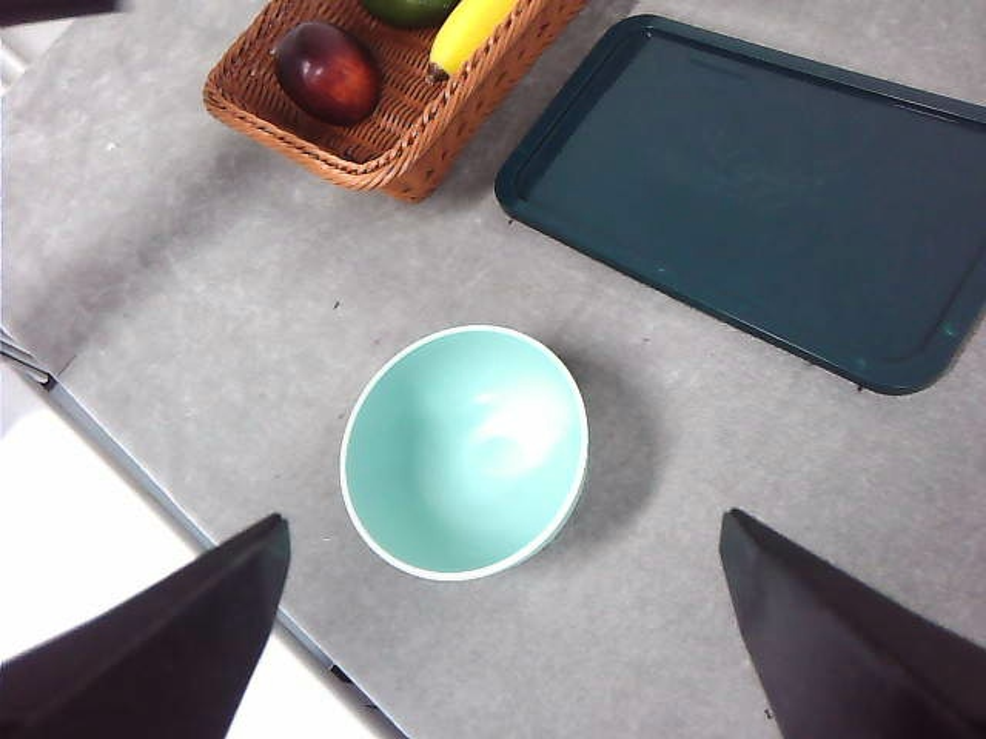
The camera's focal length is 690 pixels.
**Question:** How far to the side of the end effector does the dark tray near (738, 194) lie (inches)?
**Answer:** 5.0 inches right.

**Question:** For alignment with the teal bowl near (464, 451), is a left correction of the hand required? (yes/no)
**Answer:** Yes.

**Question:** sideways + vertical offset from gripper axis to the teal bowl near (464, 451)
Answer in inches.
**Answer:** 0.9 inches left; 4.2 inches down.

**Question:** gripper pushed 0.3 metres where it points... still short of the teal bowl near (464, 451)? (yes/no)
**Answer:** No.

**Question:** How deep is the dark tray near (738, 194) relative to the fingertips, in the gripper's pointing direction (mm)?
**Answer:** 287 millimetres.

